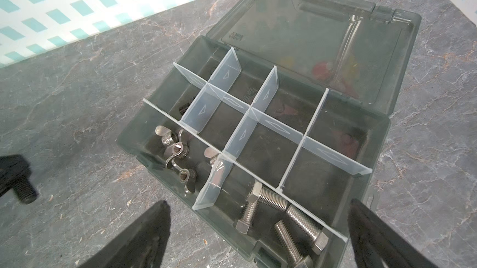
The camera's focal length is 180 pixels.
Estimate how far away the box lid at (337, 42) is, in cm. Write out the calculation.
Physical size ≈ 30.5 cm
Edge pixels: (231, 9), (406, 65)
Size in the image = √((406 − 231)² + (65 − 9)²) = 184 px
Distance from the camera = focal length × physical size / size in the image = 180 × 30.5 / 184 = 29.8 cm
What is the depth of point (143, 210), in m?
0.260
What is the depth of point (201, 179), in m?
0.259
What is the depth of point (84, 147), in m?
0.317
